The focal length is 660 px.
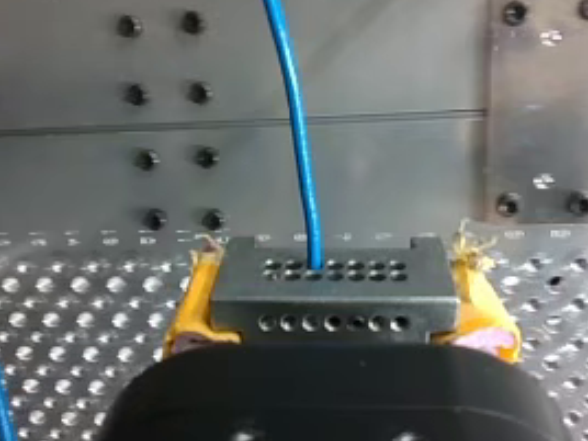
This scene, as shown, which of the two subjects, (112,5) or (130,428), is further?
(112,5)

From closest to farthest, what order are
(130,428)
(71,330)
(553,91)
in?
(130,428) → (553,91) → (71,330)

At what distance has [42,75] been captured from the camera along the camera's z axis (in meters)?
0.327

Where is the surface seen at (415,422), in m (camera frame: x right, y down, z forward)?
(0.014, 0.023, 0.072)

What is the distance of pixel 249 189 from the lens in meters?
0.320

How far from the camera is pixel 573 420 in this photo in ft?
1.043

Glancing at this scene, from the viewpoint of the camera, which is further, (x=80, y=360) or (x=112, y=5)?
(x=80, y=360)

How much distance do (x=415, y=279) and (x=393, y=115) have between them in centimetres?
19.3

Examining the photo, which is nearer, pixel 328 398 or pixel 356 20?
pixel 328 398

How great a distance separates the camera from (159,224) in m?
0.332

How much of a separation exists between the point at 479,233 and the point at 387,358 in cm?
23.2

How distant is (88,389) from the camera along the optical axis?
37.1 cm

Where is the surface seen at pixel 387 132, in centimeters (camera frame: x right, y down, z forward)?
(4.3, -4.0, 29.8)

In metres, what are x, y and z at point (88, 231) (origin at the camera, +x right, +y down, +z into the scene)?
(-0.105, 0.006, 0.345)

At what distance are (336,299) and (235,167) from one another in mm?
215

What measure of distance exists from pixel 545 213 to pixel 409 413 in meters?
0.238

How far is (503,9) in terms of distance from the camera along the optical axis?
270mm

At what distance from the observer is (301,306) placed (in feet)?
0.363

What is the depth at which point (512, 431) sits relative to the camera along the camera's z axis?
0.071 m

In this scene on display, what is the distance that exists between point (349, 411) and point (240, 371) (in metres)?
0.015

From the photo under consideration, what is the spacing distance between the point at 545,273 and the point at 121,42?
8.85 inches

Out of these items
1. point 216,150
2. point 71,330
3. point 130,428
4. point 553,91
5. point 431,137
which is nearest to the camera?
point 130,428

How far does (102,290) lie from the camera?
353mm
